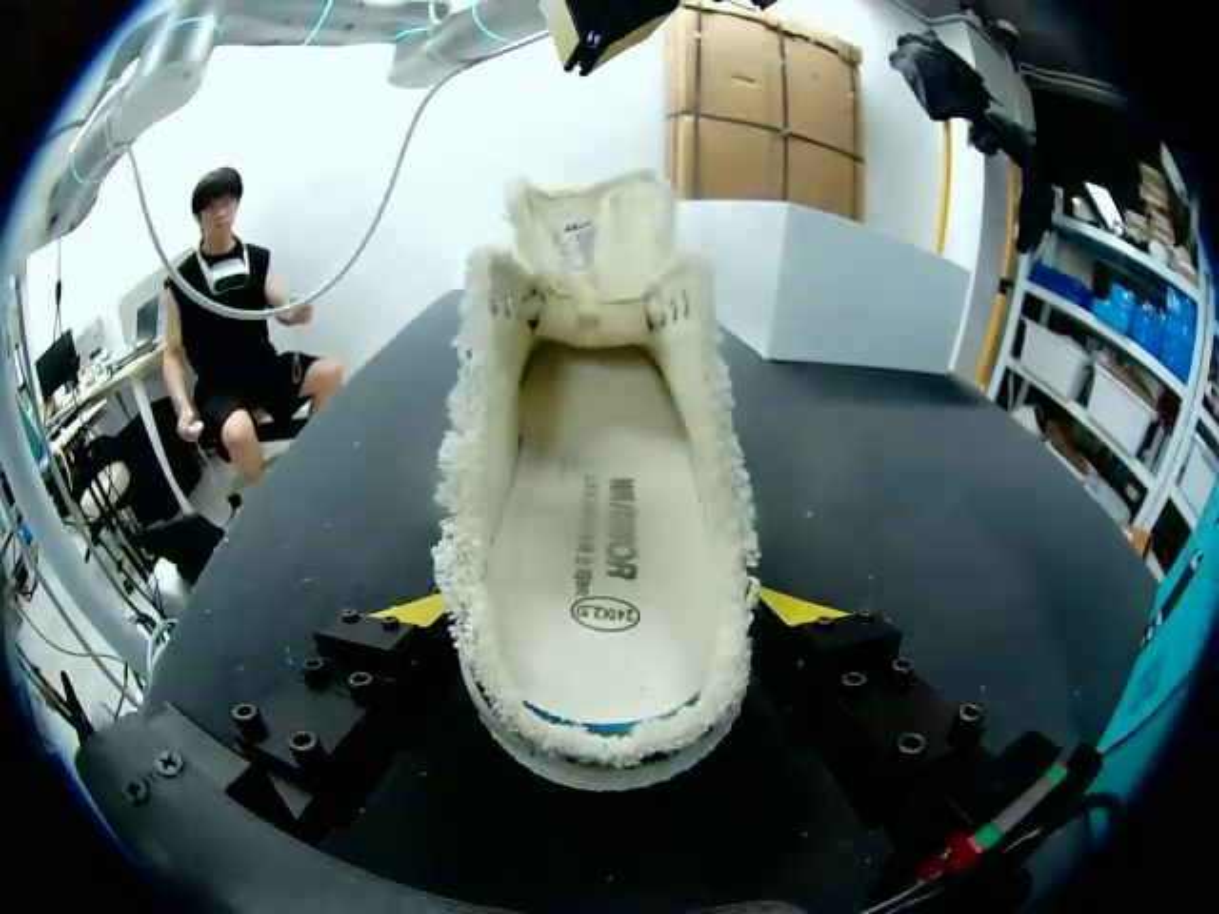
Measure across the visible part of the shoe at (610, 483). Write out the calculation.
Actual size ≈ 7.2 cm
Edge pixels: (440, 501), (743, 469)
Apparent size = √((743 − 440)² + (501 − 469)²) = 305 px
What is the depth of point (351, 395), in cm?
26.1
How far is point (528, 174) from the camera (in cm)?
118.3
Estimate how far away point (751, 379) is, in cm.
29.2
